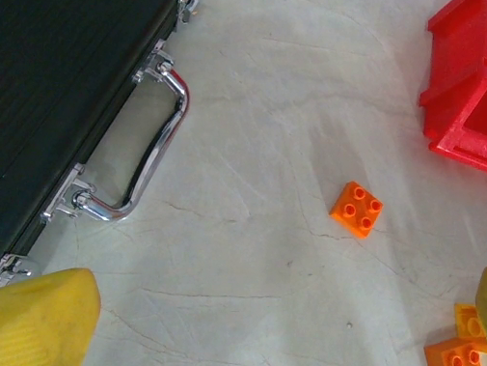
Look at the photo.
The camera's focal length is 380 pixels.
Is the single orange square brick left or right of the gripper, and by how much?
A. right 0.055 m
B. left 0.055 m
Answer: A
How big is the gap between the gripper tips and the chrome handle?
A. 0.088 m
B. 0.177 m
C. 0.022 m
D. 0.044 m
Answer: B
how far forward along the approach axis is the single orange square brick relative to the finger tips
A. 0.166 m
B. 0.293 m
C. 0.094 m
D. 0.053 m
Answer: A
